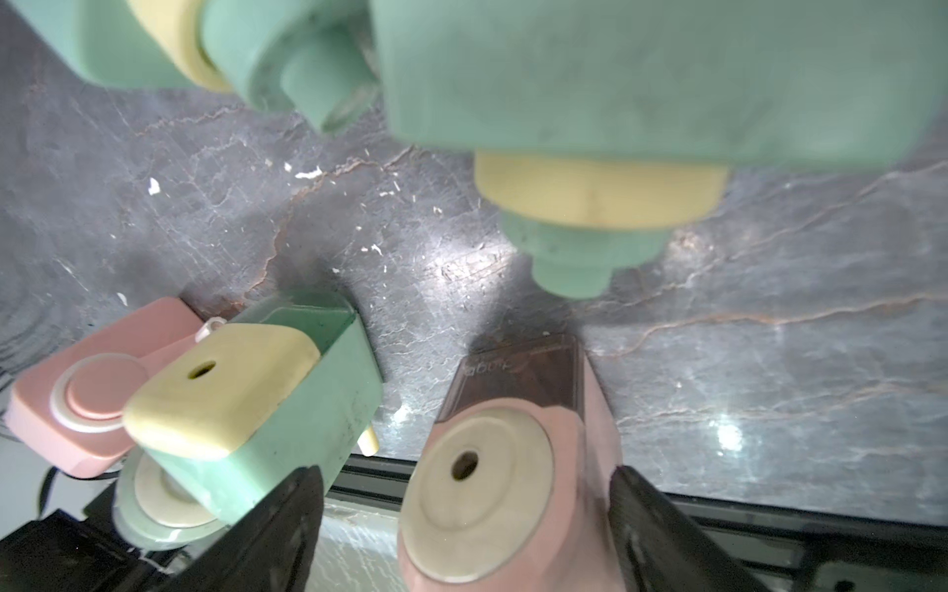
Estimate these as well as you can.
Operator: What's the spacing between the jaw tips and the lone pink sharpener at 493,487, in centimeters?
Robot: ~1 cm
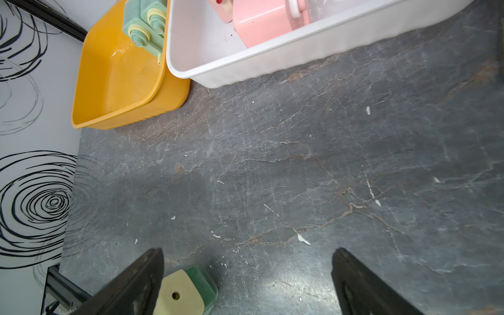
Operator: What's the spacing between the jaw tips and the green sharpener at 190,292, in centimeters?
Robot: ~18 cm
